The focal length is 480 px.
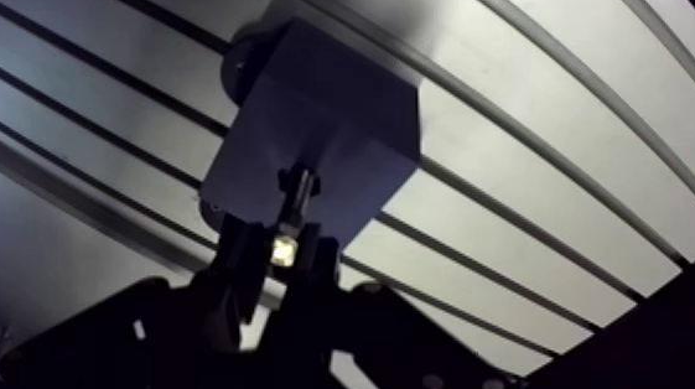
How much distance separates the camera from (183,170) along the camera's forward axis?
30.0 cm

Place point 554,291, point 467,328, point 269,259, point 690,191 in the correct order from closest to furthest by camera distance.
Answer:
1. point 269,259
2. point 690,191
3. point 554,291
4. point 467,328

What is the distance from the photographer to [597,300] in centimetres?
33.8

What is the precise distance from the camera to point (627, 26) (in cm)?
20.4

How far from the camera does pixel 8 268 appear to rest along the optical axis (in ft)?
1.278

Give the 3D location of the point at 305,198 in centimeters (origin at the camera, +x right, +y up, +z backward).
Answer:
(-1.7, -0.2, -19.4)

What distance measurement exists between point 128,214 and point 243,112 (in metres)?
0.201

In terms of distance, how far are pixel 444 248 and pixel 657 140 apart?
16.3cm

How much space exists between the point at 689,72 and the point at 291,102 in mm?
224

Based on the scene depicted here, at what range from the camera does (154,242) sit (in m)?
0.345

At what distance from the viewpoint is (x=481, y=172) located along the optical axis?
0.274 meters

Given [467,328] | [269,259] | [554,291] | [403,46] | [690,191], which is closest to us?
[269,259]

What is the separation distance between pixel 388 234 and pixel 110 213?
8.40 inches

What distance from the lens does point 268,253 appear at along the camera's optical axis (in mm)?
168

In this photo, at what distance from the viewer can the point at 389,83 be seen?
0.230 metres

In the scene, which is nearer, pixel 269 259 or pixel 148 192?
pixel 269 259

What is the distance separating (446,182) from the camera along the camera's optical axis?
0.287 m

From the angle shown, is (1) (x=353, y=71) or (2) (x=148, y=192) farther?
(2) (x=148, y=192)

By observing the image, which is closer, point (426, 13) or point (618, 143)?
point (426, 13)

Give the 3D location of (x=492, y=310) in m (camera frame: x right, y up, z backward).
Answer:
(0.114, -0.092, -0.356)

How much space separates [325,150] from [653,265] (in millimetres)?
280

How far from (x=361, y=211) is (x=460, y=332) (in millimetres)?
218

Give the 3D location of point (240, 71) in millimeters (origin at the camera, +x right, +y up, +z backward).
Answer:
(-56, 64, -239)
